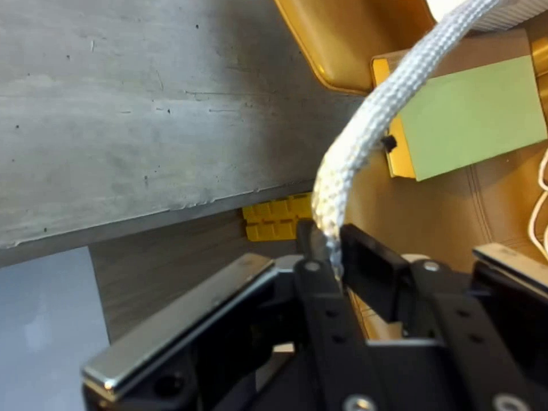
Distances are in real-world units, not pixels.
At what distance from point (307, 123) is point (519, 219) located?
371mm

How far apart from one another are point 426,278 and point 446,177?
19.82 inches

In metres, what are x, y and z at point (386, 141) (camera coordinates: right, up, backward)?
(0.132, 0.075, -0.495)

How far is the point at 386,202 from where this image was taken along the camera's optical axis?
1.664ft

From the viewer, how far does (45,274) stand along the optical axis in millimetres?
1086

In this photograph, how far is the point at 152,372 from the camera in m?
0.084

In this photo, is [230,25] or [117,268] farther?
[117,268]

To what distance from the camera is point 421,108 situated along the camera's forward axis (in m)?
0.481

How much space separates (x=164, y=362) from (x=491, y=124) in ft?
1.766

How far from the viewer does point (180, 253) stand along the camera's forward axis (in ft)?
4.548

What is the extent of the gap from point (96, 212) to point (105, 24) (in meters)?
0.232

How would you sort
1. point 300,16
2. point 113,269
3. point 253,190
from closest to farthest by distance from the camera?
1. point 300,16
2. point 253,190
3. point 113,269

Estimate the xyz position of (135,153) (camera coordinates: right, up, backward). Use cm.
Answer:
(-17.2, 6.5, -51.3)

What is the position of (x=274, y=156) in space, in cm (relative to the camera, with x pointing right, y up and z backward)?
(0.0, 8.2, -69.7)

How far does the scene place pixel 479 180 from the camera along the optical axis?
24.26 inches

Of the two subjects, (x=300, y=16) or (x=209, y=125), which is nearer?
(x=300, y=16)

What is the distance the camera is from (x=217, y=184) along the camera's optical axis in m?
0.605

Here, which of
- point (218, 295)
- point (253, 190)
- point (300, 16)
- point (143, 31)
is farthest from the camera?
point (253, 190)

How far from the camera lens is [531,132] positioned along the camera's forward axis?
54.9 cm

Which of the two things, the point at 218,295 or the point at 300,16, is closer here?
the point at 218,295

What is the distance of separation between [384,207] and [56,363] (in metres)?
0.988

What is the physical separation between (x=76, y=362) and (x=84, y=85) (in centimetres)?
90.1

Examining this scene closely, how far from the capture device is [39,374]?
1040 millimetres
